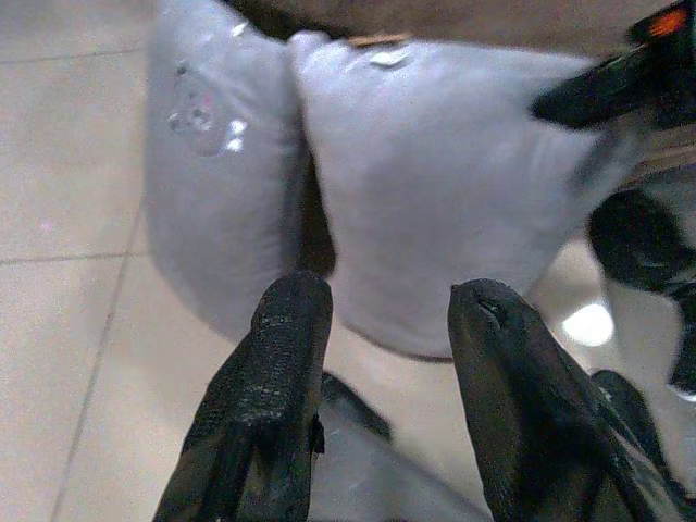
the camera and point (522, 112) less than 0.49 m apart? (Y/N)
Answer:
Y
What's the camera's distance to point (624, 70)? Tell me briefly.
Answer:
That's 0.244 m.
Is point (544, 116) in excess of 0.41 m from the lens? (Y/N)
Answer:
N
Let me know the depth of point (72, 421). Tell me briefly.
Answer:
Close to 0.598 m.
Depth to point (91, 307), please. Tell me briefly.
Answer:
Around 0.679 m.
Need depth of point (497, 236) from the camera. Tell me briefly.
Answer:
It's 0.362 m away.
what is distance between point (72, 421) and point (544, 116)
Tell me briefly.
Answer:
They're about 0.673 m apart.
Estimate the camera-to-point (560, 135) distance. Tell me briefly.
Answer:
0.294 m, roughly.
